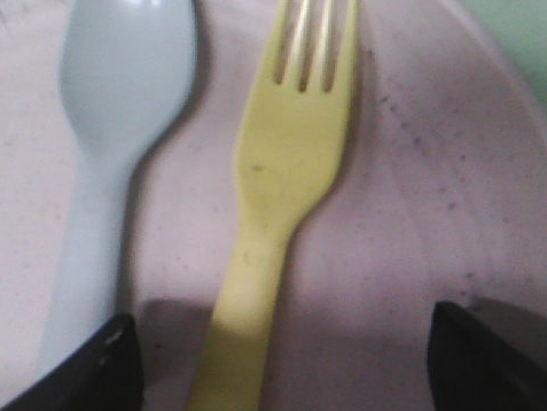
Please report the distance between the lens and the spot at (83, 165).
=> 12.8 cm
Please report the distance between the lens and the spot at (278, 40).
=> 13.5 cm
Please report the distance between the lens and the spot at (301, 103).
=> 13.4 cm
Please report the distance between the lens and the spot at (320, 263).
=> 13.5 cm
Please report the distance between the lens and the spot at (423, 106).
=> 13.0 cm
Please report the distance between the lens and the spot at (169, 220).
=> 13.4 cm
